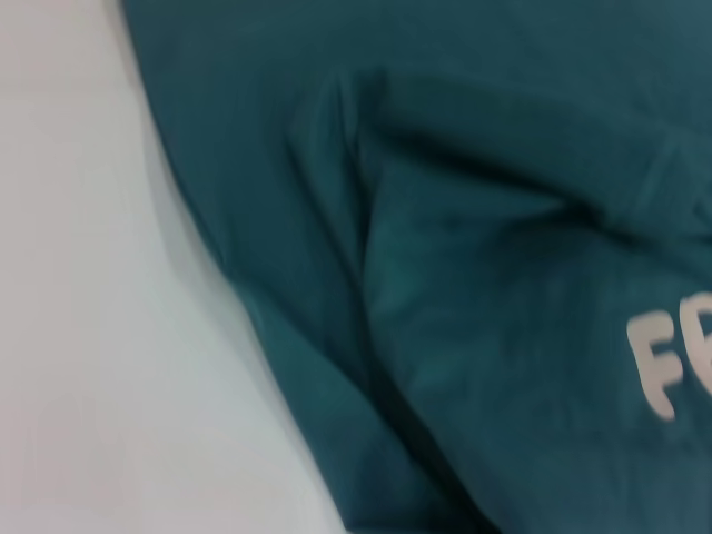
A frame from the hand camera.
[request] Can you tell how far point (363,117) is from the camera?
[reply] ~35.1 cm
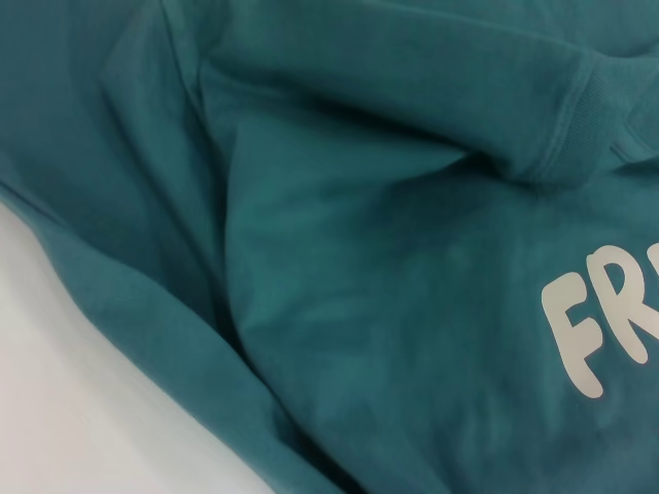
[request] Can you tell how far point (19,237) is from the camera?
[reply] ~21.3 cm
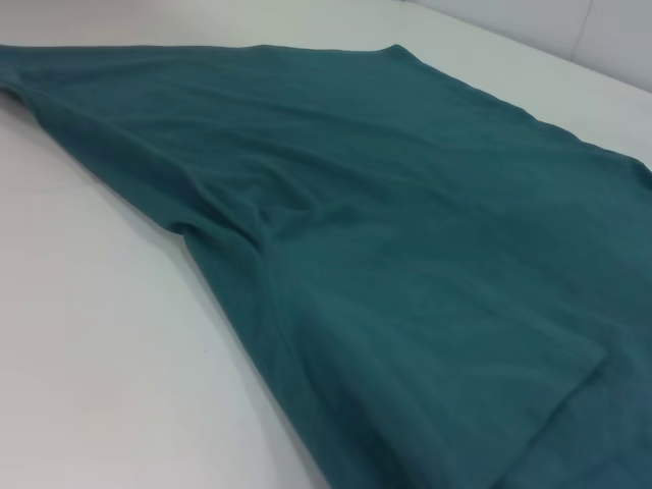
[request] Can you tell how far point (549,130) is from the camera?
[reply] ~64.8 cm
